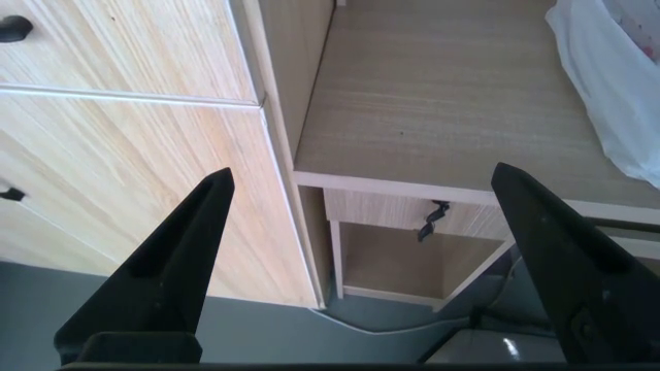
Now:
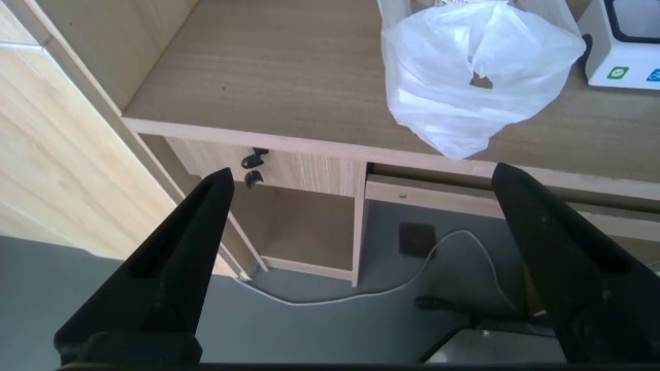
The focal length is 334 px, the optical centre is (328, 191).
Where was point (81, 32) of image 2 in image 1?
[284, 82]
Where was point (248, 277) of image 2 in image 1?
[323, 306]
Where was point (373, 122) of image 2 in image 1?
[589, 173]
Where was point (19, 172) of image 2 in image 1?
[129, 222]
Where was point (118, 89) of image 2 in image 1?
[293, 139]
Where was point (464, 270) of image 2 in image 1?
hidden
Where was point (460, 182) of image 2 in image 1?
[645, 227]
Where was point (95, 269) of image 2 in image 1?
hidden
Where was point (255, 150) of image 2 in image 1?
[438, 204]
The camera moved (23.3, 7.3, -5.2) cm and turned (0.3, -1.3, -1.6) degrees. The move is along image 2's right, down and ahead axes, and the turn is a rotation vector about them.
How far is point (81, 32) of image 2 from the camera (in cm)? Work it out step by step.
In image 1: (284, 82)
Lens distortion: small
Without the rotation = (284, 82) rotated by (-0.3, 1.3, 1.6) degrees = (295, 83)
Shift in x = 295 - 81 = 214 px
Pixels from centre = 295 - 328 = -33 px
Depth = (focal length · move right - pixels from centre · move ahead) / shift = (334 · 23.3 - (-33) · (-5.2)) / 214 = (7782.2 - 171.6) / 214 = 7610.6 / 214 = 35.6 cm
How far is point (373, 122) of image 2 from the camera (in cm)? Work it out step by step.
In image 1: (589, 173)
Lens distortion: small
Without the rotation = (589, 173) rotated by (-0.3, 1.3, 1.6) degrees = (602, 182)
Shift in x = 602 - 373 = 229 px
Pixels from centre = 602 - 328 = 274 px
Depth = (focal length · move right - pixels from centre · move ahead) / shift = (334 · 23.3 - 274 · (-5.2)) / 229 = (7782.2 - (-1424.8)) / 229 = 9207 / 229 = 40.2 cm
